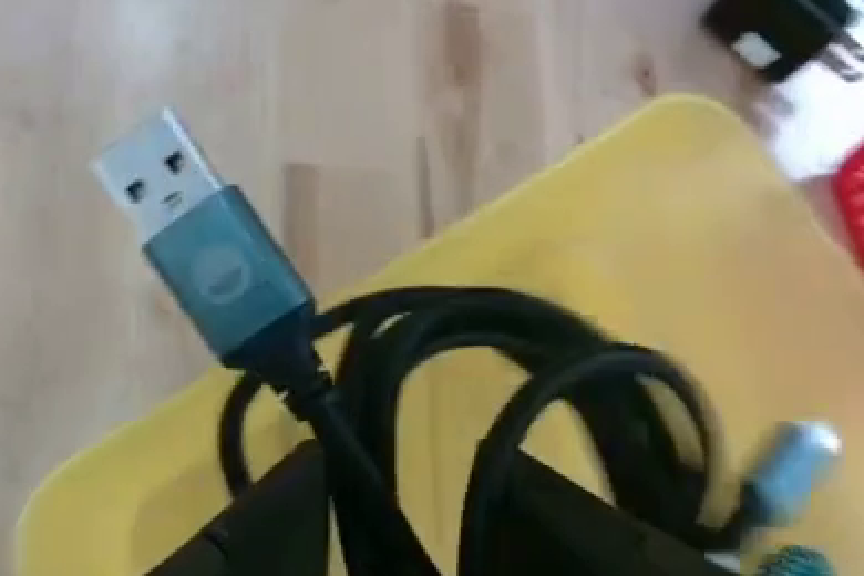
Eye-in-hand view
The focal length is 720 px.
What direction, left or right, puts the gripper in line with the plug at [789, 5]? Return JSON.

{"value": "right"}

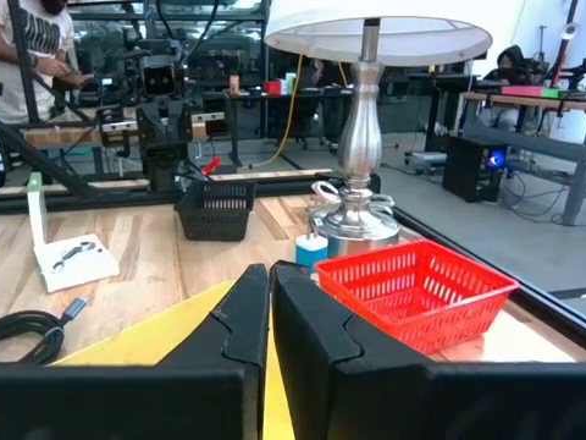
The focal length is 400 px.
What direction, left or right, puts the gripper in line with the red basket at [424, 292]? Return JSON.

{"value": "right"}

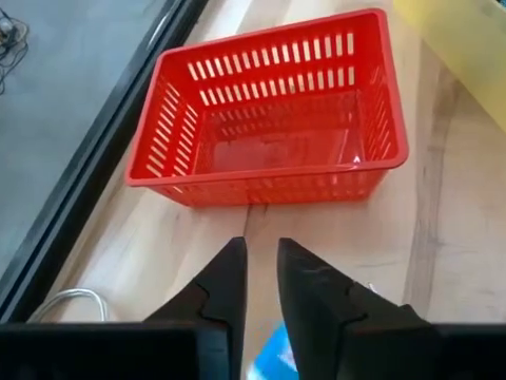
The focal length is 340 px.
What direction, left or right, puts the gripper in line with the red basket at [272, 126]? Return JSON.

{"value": "right"}

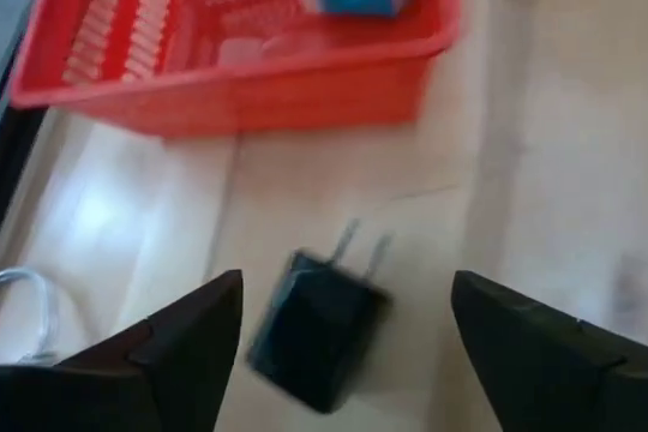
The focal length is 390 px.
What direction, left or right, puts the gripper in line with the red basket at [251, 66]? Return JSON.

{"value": "left"}

